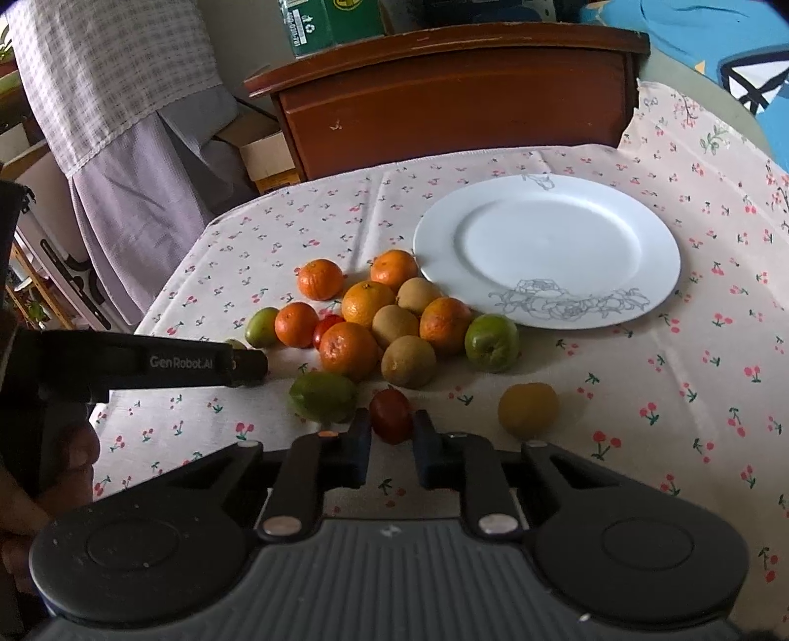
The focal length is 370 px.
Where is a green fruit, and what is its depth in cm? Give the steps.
Pixel: (321, 397)
Opposite edges: (319, 422), (325, 372)
Size in pixels = √((325 − 319)² + (422 − 372)²) = 50 px
Physical size ≈ 2.6 cm
Depth = focal length × physical size ÷ size in pixels = 370 × 2.6 ÷ 50 = 19.2 cm
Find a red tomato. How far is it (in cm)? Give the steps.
Pixel: (390, 408)
Opposite edges: (386, 388), (395, 444)
Size in pixels = √((395 − 386)² + (444 − 388)²) = 57 px
Physical size ≈ 2.5 cm
Depth = focal length × physical size ÷ size in pixels = 370 × 2.5 ÷ 57 = 16.2 cm
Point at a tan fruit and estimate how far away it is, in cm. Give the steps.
Pixel: (393, 321)
Opposite edges: (372, 332), (414, 315)
Size in pixels = √((414 − 372)² + (332 − 315)²) = 45 px
Physical size ≈ 2.5 cm
Depth = focal length × physical size ÷ size in pixels = 370 × 2.5 ÷ 45 = 20.6 cm
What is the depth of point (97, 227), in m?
0.49
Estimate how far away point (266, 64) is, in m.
0.65
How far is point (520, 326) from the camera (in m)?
0.20
